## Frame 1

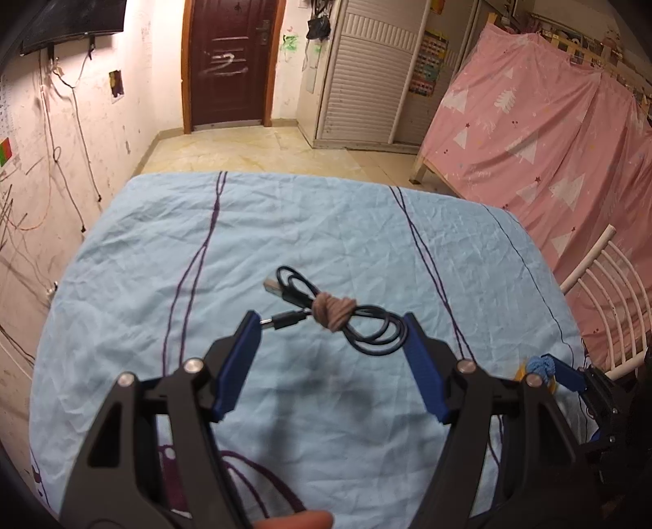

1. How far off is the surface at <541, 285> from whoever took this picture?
Roughly 238 mm.
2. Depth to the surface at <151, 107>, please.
Roughly 1537 mm.
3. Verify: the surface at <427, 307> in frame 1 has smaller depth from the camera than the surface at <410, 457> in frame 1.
Nope.
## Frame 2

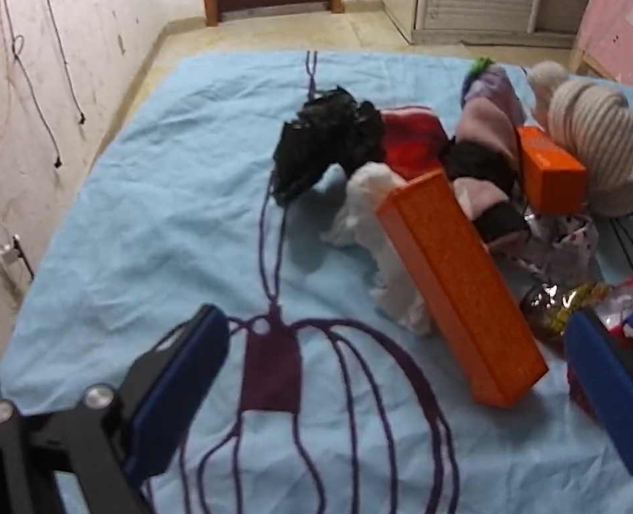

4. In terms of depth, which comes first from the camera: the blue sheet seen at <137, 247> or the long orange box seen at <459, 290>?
The long orange box.
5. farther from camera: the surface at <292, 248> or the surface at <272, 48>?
The surface at <272, 48>.
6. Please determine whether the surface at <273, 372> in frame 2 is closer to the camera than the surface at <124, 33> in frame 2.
Yep.
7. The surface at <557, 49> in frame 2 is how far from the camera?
Roughly 1948 mm.
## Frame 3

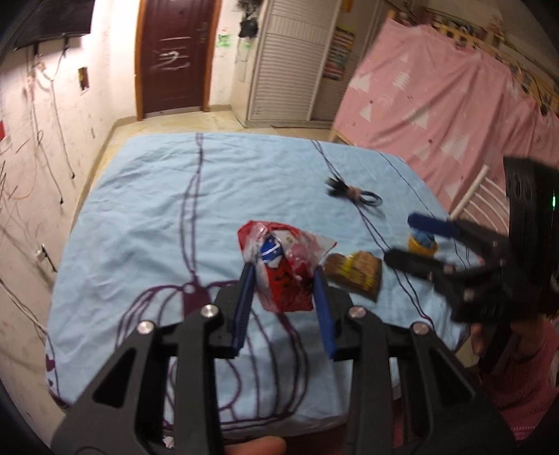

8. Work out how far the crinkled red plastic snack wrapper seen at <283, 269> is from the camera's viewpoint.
Roughly 106 mm.
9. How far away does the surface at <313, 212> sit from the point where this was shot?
Roughly 247 mm.
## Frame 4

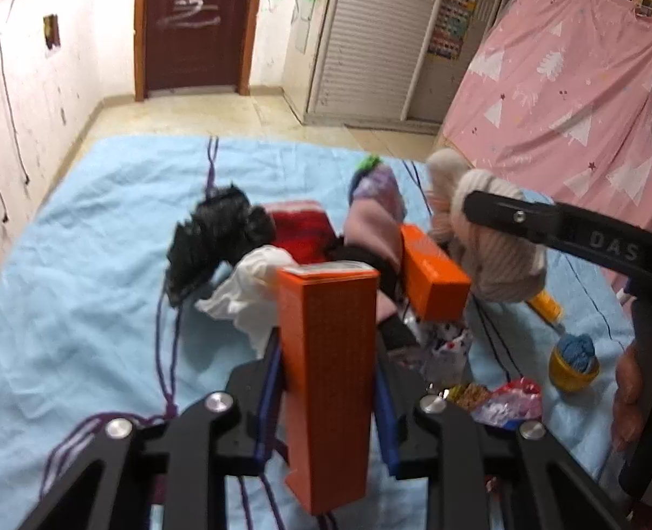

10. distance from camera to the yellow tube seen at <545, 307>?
Roughly 226 mm.
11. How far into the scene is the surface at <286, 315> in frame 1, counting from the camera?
Roughly 123 mm.
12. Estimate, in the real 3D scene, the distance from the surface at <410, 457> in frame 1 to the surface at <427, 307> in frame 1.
Roughly 118 mm.
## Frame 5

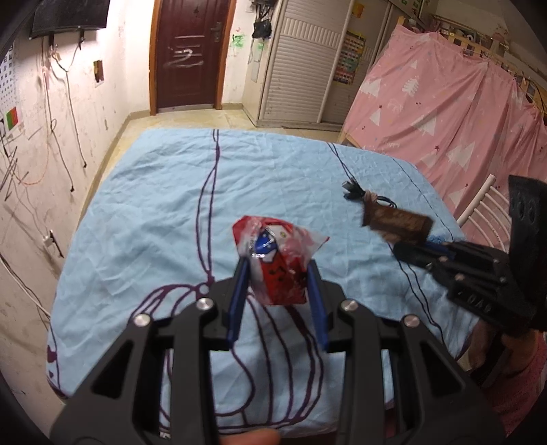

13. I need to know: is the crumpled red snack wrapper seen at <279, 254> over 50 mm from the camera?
Yep.
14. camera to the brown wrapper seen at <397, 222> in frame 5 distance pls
Roughly 157 mm.
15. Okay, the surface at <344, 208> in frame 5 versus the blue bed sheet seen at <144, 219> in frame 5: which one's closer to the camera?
The blue bed sheet seen at <144, 219> in frame 5.
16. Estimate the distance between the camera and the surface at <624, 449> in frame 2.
Roughly 63 mm.
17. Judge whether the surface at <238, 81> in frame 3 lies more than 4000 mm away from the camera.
Nope.
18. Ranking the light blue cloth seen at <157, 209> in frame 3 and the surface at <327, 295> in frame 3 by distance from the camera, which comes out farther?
The light blue cloth seen at <157, 209> in frame 3.
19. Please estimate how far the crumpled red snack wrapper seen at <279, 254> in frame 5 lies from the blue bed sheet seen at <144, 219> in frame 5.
Roughly 146 mm.
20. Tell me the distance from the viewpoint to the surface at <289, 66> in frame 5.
Roughly 1678 mm.
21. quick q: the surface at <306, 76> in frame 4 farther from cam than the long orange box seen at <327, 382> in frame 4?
Yep.
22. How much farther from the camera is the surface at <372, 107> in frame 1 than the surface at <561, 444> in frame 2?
1735 mm.
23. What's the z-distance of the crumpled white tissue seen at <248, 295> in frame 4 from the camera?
Roughly 132 mm.
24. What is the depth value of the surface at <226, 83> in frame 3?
Roughly 2122 mm.
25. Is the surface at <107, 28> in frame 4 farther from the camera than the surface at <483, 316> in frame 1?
Yep.
